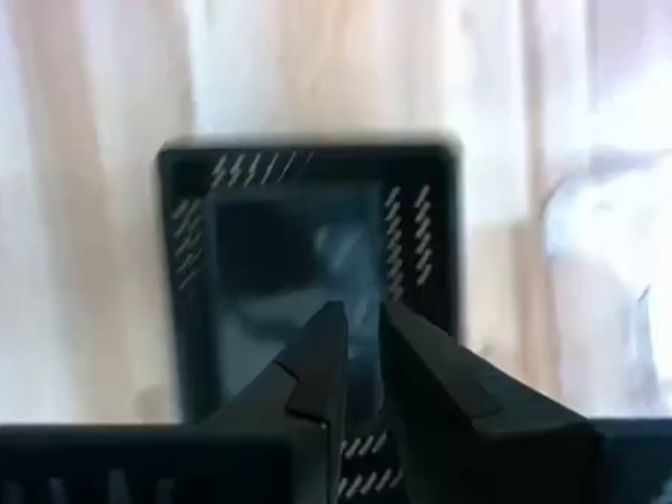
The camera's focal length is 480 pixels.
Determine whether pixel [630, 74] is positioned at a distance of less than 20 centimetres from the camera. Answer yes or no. no
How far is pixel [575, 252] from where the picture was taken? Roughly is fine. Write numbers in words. twenty-eight centimetres
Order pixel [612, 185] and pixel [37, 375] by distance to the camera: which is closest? pixel [37, 375]
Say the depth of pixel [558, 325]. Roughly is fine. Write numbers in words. twenty-eight centimetres
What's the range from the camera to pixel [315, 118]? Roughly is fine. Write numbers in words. twenty-three centimetres
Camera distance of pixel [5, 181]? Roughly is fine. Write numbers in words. twenty centimetres
